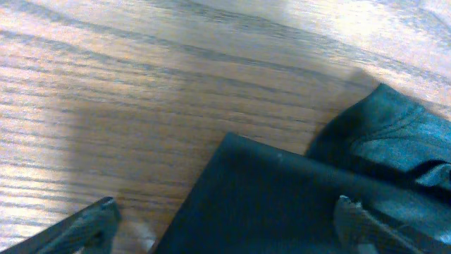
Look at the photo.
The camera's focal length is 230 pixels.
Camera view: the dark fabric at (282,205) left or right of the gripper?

right

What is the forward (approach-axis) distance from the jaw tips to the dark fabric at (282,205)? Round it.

0.01 metres

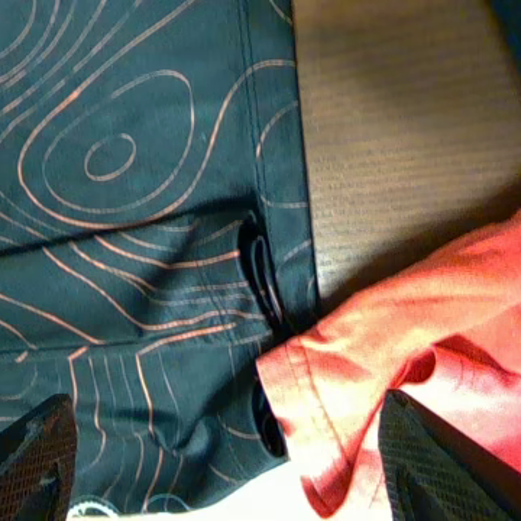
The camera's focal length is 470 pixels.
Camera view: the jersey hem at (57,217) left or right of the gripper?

left

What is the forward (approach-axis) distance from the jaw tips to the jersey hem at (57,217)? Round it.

0.13 metres

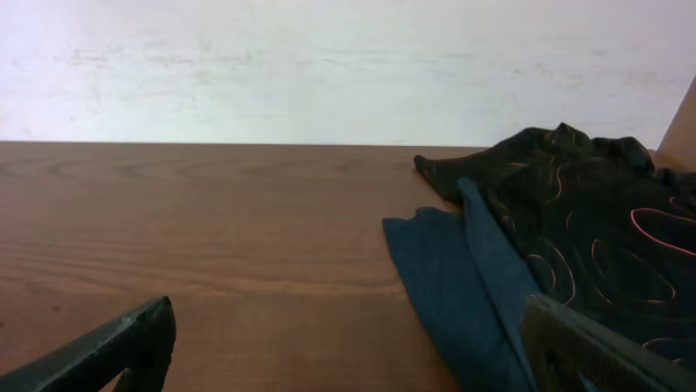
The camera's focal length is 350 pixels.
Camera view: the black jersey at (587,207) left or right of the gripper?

right

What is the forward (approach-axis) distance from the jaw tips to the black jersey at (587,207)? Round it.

0.23 metres

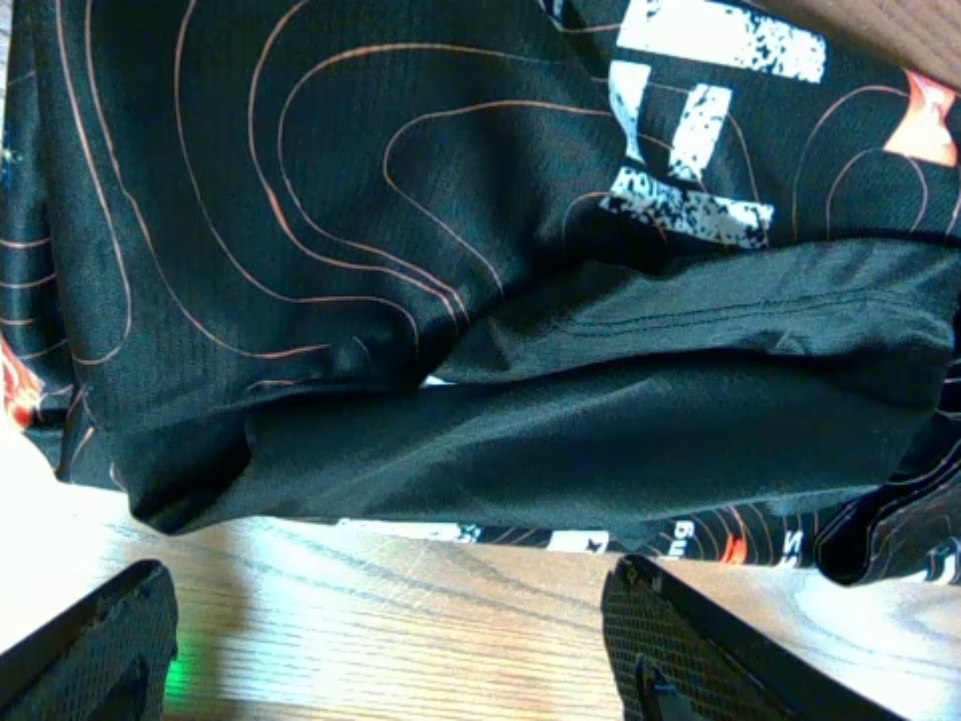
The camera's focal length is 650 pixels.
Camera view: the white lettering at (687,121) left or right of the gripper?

right

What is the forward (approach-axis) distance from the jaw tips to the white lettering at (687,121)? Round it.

0.10 metres

